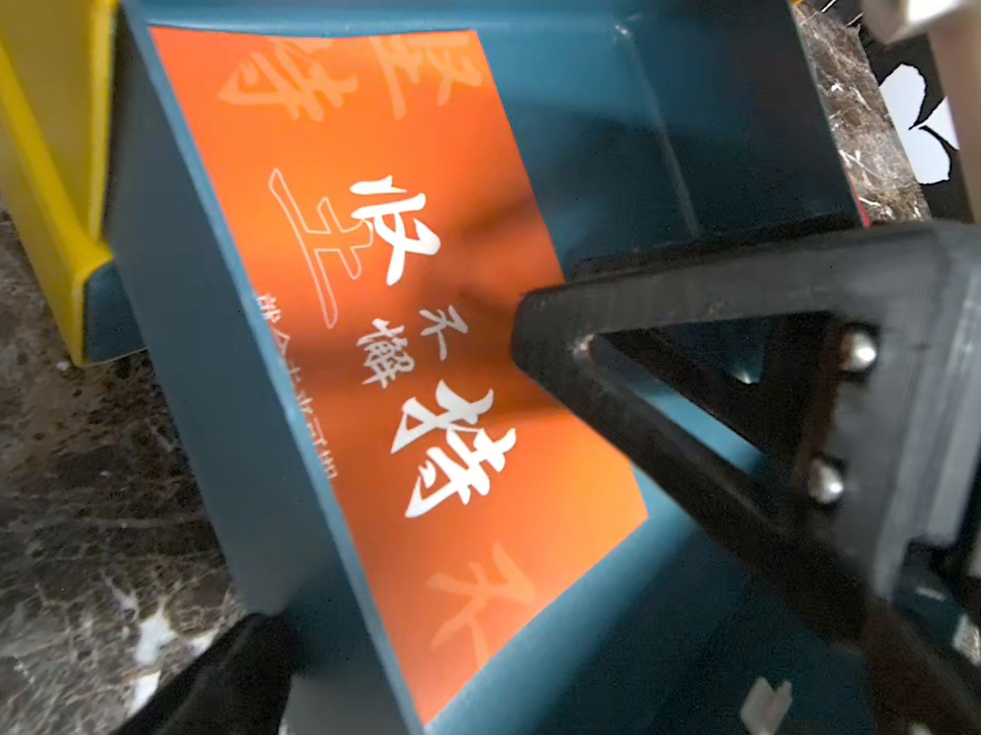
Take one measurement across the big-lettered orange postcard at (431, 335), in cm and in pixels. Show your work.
True size: about 13.9 cm
Edge pixels: (316, 39), (539, 609)
Size in pixels = sqrt((539 - 316)^2 + (609 - 39)^2) = 612 px
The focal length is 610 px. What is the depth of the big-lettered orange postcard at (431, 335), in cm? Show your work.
Distance from the camera = focal length * true size / size in pixels = 610 * 13.9 / 612 = 13.9 cm
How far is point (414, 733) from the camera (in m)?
0.077
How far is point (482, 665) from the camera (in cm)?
14.0
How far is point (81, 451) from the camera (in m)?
0.162
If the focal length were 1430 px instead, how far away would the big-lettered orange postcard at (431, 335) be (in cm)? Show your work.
Distance from the camera = focal length * true size / size in pixels = 1430 * 13.9 / 612 = 32.5 cm
